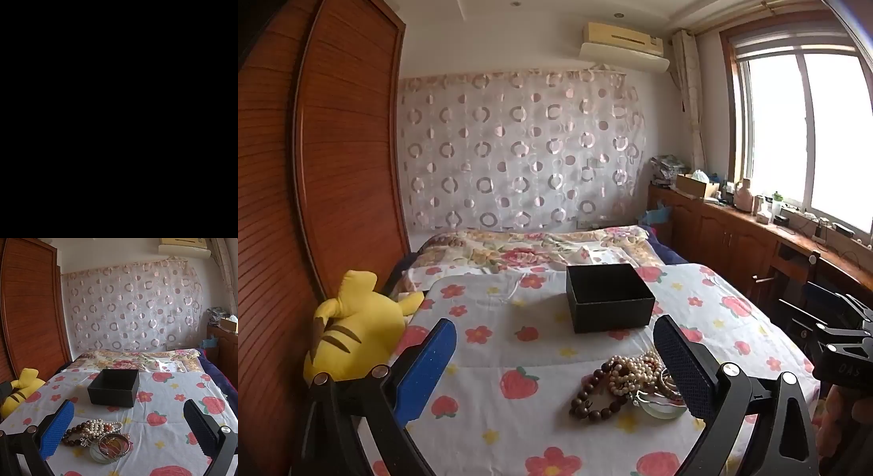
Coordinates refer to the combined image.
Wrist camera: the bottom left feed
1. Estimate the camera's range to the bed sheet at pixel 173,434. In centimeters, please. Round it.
24 cm
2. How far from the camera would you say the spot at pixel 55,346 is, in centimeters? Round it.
129 cm
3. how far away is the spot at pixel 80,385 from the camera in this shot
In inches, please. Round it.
19 in
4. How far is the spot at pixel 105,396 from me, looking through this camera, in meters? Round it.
0.35 m
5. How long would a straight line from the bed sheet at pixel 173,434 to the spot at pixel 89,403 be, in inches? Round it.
10 in
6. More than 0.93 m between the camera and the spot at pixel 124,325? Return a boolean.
true
